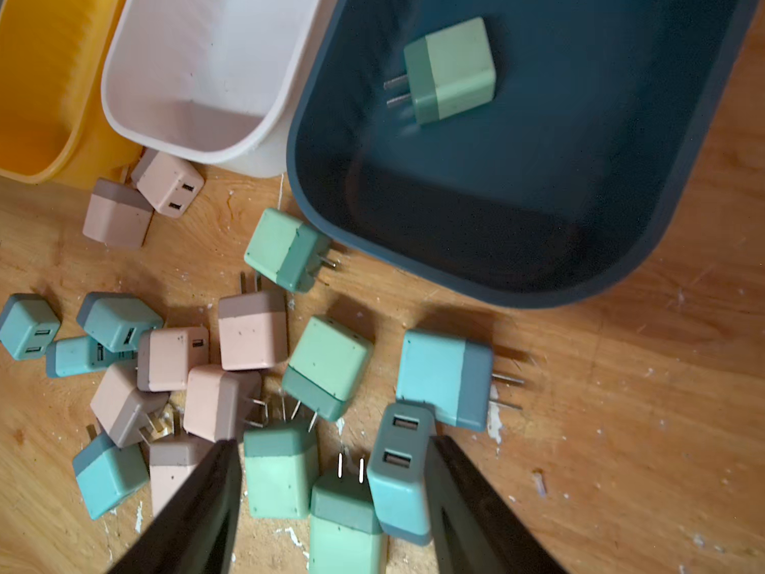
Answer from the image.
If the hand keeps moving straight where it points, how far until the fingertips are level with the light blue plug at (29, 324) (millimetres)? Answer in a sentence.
The remaining forward travel before the fingers are even with the light blue plug at (29, 324) is 185 millimetres.
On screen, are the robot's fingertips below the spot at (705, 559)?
No.
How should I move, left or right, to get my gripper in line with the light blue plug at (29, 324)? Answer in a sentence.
Relative to the end effector, the light blue plug at (29, 324) falls on the left.
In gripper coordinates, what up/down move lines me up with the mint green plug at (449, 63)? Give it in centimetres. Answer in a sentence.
The up/down offset of the mint green plug at (449, 63) from the tool axis, in the end effector's frame, is 9 centimetres up.
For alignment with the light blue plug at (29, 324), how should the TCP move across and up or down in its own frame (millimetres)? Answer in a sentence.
In the tool frame, pointing the fingers straight at the light blue plug at (29, 324) calls for a shift of 273 millimetres left and 97 millimetres down.
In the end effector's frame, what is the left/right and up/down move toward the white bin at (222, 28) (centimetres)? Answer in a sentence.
In the gripper's frame, pointing the fingers straight at the white bin at (222, 28) calls for a shift of 10 centimetres left and 12 centimetres up.
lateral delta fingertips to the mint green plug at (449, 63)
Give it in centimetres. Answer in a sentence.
The sideways correction needed to align the end effector with the mint green plug at (449, 63) is 6 centimetres right.
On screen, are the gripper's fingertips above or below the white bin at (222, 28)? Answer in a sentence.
In the photo, the gripper's fingertips are below the white bin at (222, 28).
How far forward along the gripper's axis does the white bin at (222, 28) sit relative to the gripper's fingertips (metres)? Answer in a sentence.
Moving straight along its axis, the tool tip reaches the level of the white bin at (222, 28) after 0.29 metres.
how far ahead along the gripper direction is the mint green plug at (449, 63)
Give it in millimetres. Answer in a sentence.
In the gripper's forward direction, the gap from the tips to the mint green plug at (449, 63) measures 158 millimetres.
